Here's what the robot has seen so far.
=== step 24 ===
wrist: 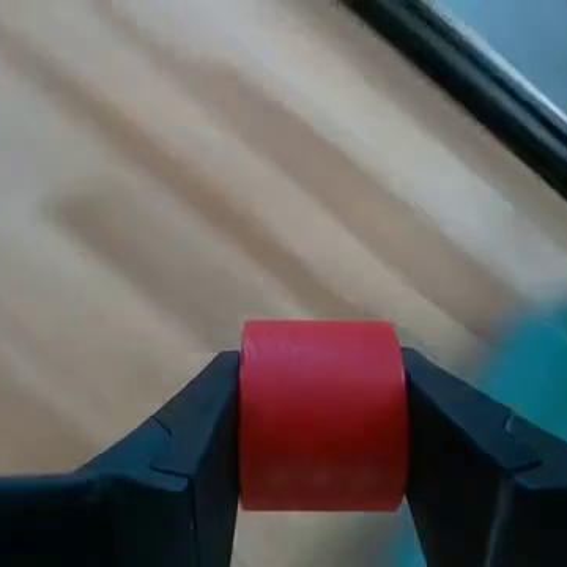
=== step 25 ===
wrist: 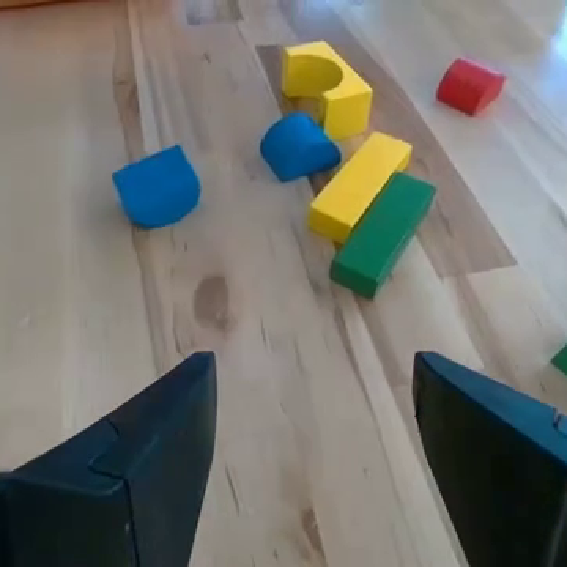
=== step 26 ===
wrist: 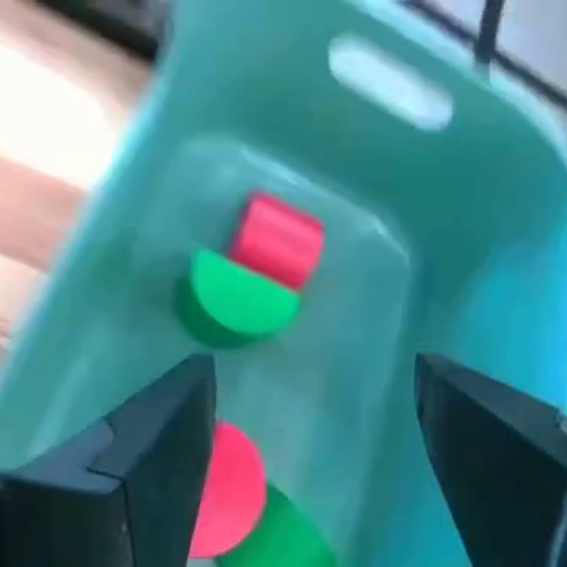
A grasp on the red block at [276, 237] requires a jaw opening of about 0.033 m.
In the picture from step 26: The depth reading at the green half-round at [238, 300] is 0.175 m.
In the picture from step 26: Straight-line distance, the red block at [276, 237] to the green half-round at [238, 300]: 0.030 m.
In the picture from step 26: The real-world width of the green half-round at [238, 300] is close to 0.038 m.
